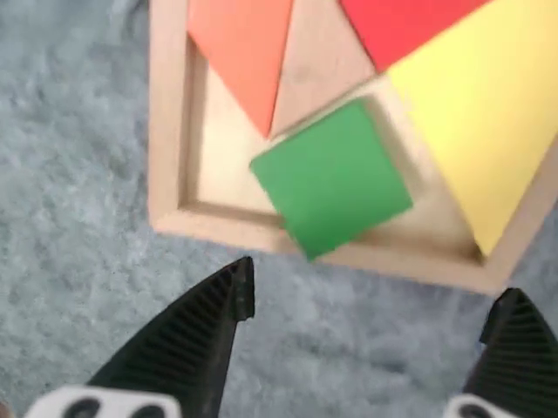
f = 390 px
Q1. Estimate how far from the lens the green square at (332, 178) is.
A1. about 120 millimetres

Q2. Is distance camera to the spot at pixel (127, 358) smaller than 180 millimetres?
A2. yes

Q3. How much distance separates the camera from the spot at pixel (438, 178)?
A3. about 128 millimetres

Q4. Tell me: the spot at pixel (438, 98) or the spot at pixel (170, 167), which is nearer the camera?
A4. the spot at pixel (438, 98)

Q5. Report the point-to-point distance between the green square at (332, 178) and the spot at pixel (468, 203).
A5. about 43 millimetres

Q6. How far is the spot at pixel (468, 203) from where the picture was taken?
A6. about 122 millimetres

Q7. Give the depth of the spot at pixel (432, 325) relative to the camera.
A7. about 158 millimetres

